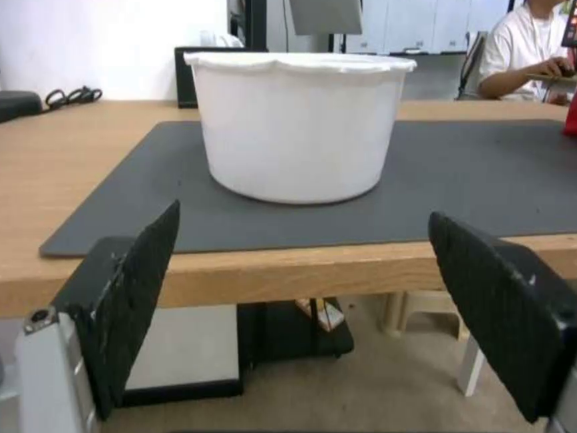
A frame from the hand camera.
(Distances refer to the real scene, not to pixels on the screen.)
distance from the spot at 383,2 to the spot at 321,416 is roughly 2634 millimetres
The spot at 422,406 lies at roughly 1114 millimetres from the camera.
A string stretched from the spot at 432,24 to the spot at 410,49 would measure 243 millimetres.
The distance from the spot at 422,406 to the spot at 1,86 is 1413 millimetres.
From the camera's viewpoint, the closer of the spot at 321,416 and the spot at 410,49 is the spot at 321,416.
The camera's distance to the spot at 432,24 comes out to 2892 millimetres.
